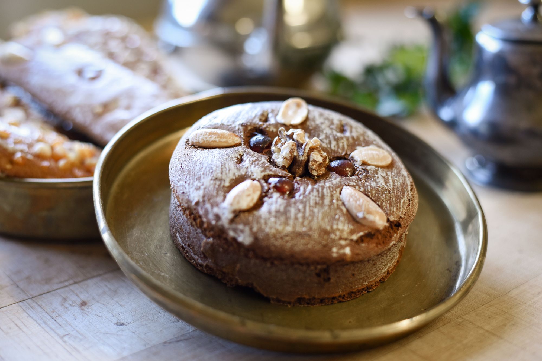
Prompt: Would the round gingerbread cake near (290, 202) go between two walls 20 cm apart? Return JSON.
Response: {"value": true}

Prompt: Do you know how wide the walnut half near (298, 153) is, in cm? Return JSON.
Response: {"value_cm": 3.0}

Prompt: Find the distance between the round gingerbread cake near (290, 202) and the camera. Use cm. Return JSON.
Response: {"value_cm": 34.6}

Prompt: What is the distance between the camera and the walnut half near (298, 153), in cm? Return JSON.
Response: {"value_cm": 37.1}

